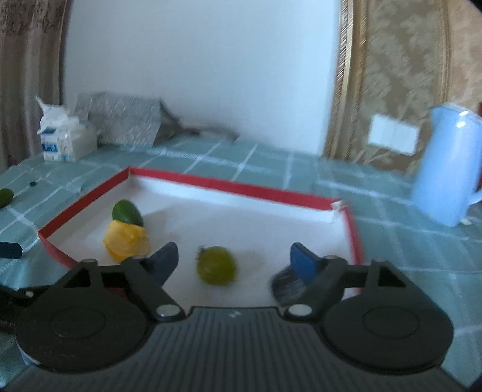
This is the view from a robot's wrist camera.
<question>how wide the green tomato at (216,265) is in mm? A rough figure will do.</question>
<answer>Approximately 35 millimeters</answer>
<question>Estimate the distance from the camera to the green tomato at (216,265). [mm] A rough figure will do.</question>
<answer>Approximately 181 millimeters</answer>
